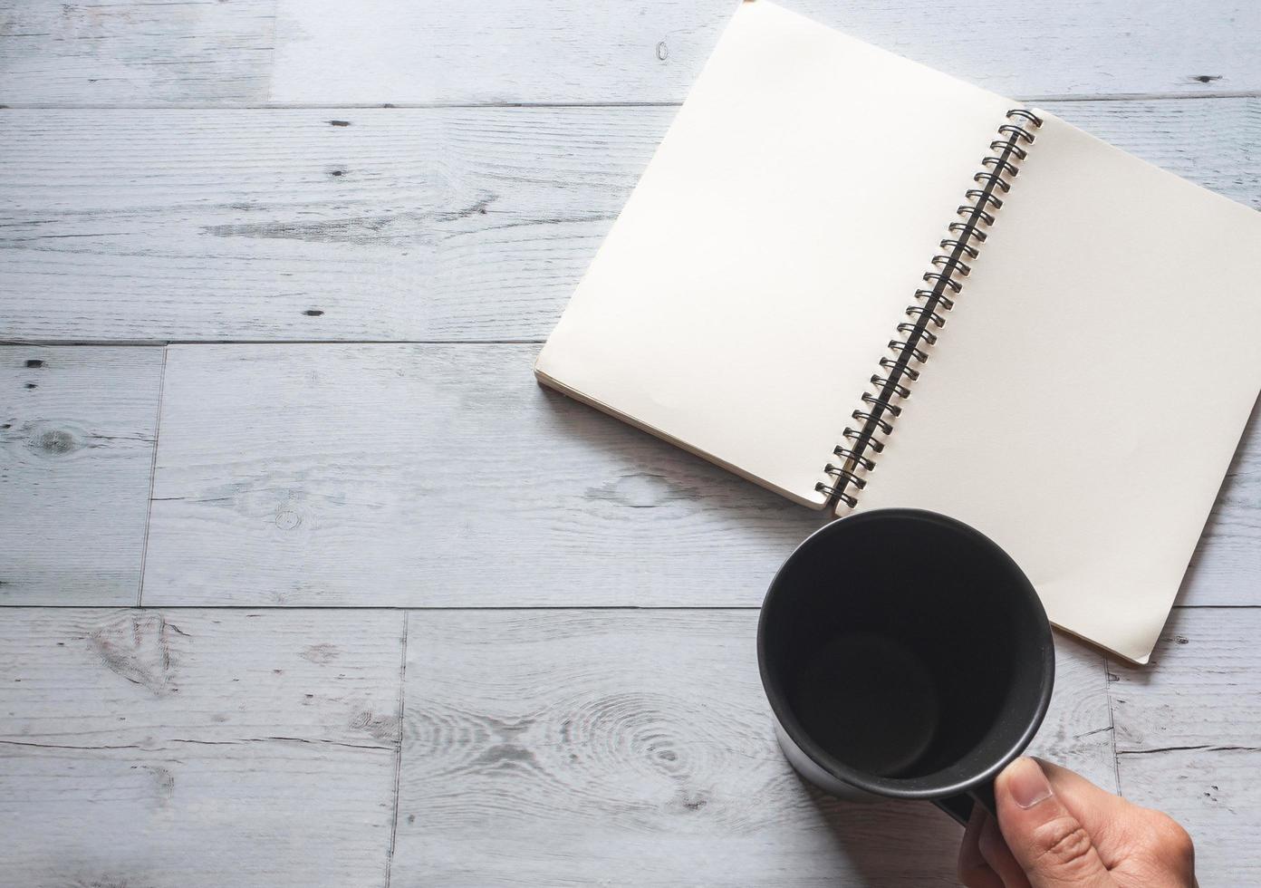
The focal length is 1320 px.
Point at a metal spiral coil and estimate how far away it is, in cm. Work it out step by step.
Location: (928, 313)
Opposite edges: (833, 502), (1026, 112)
Size in the image = sqrt((1026 - 833)**2 + (502 - 112)**2) = 435 px
Actual size ~ 14.6 cm
Depth = focal length * actual size / size in the image = 1320 * 14.6 / 435 = 44.3 cm
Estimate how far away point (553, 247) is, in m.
0.468
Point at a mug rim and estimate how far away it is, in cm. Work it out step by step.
Location: (887, 782)
Opposite edges: (768, 593), (1030, 739)
Size in the image = sqrt((1030 - 768)**2 + (739 - 593)**2) = 300 px
Actual size ~ 8.1 cm
Depth = focal length * actual size / size in the image = 1320 * 8.1 / 300 = 35.6 cm
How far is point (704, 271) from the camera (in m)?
0.453
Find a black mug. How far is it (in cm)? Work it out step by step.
Location: (904, 660)
Opposite edges: (819, 531), (993, 808)
Size in the image = sqrt((993 - 819)**2 + (808 - 531)**2) = 327 px
Actual size ~ 9.9 cm
Depth = focal length * actual size / size in the image = 1320 * 9.9 / 327 = 40.0 cm
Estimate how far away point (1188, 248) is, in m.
0.451
